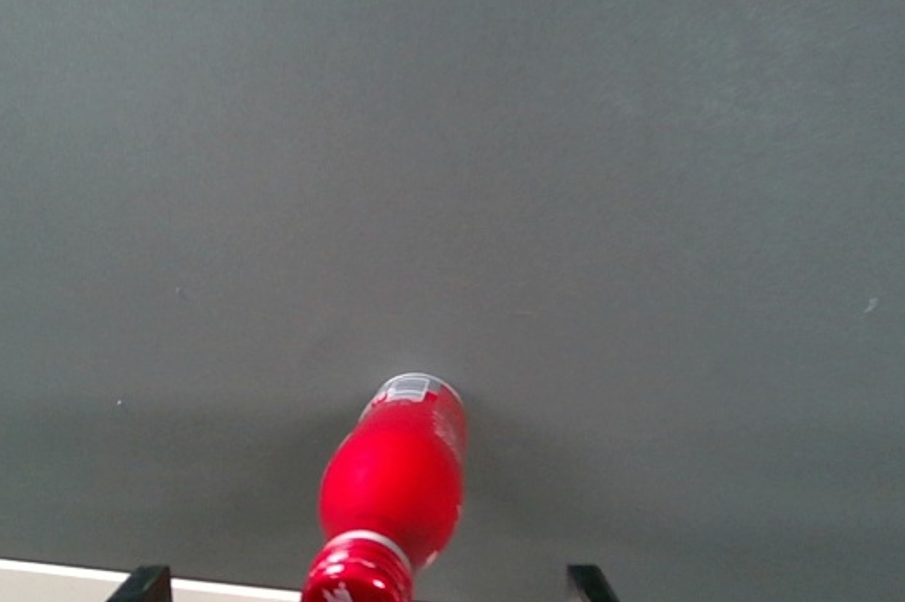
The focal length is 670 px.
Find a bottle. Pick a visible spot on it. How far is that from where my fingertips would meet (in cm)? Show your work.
Where the fingertips would meet: at (361, 578), depth ≈ 15.5 cm
Bottle: at (389, 494), depth ≈ 20.9 cm
Forward = object depth - fingertip depth = 20.9 - 15.5 = 5.4 cm
Right of the fingertips ≈ 0.5 cm
Down from the fingertips ≈ -0.8 cm
Straight-line distance = √(forward² + right² + down²) = √(5.4² + 0.5² + (-0.8)²) = 5.5 cm
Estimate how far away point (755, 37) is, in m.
0.31
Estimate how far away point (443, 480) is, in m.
0.23
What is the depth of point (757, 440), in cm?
33.8
